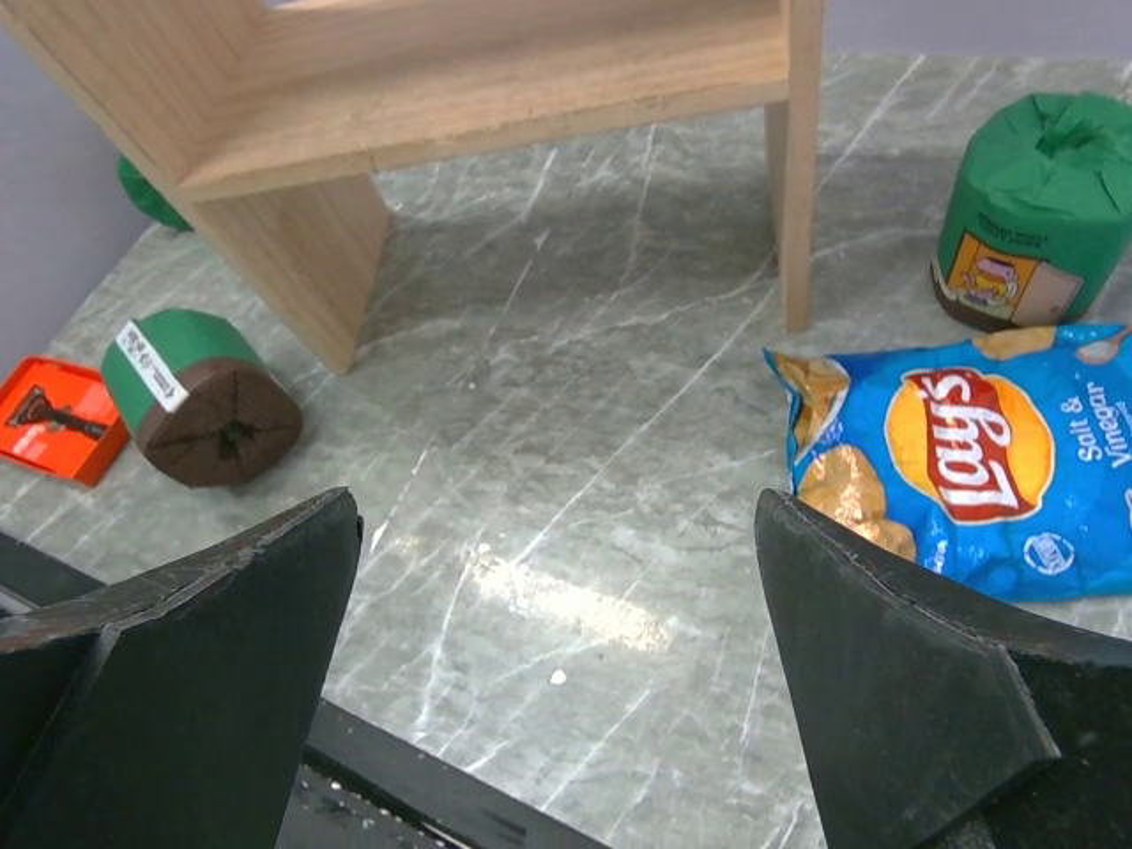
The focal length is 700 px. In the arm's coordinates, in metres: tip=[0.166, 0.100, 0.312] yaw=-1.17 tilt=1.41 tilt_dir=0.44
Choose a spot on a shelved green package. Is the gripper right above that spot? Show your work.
Shelved green package: at (1035, 237)
Spot straight below the gripper: (708, 712)
Error right in the picture: about 0.222 m
Error up in the picture: about 0.240 m
Picture right, in the arm's axes = (cos(yaw), sin(yaw)) = (cos(-1.17), sin(-1.17)) = (0.390, -0.921)
Picture up, in the arm's axes = (-sin(yaw), cos(yaw)) = (0.921, 0.390)
Move = error right * picture right + error up * picture up = 0.222 * (0.390, -0.921) + 0.240 * (0.921, 0.390) = (0.308, -0.111) m
Goal = tip + move = (0.166, 0.100) + (0.308, -0.111) = (0.474, -0.011) m
Distance to move = sqrt(0.308^2 + (-0.111)^2) = 0.327 m
Lined up (within 0.02 m)? 0.327 >= 0.02, so no
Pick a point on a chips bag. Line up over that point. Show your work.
Chips bag: at (977, 455)
Spot straight below the gripper: (708, 712)
Error right in the picture: about 0.176 m
Error up in the picture: about 0.135 m
Picture right, in the arm's axes = (cos(yaw), sin(yaw)) = (cos(-1.17), sin(-1.17)) = (0.390, -0.921)
Picture up, in the arm's axes = (-sin(yaw), cos(yaw)) = (0.921, 0.390)
Move = error right * picture right + error up * picture up = 0.176 * (0.390, -0.921) + 0.135 * (0.921, 0.390) = (0.193, -0.109) m
Goal = tip + move = (0.166, 0.100) + (0.193, -0.109) = (0.359, -0.009) m
Distance to move = sqrt(0.193^2 + (-0.109)^2) = 0.222 m
Lined up to begin with (within 0.02 m)? 0.222 >= 0.02, so no
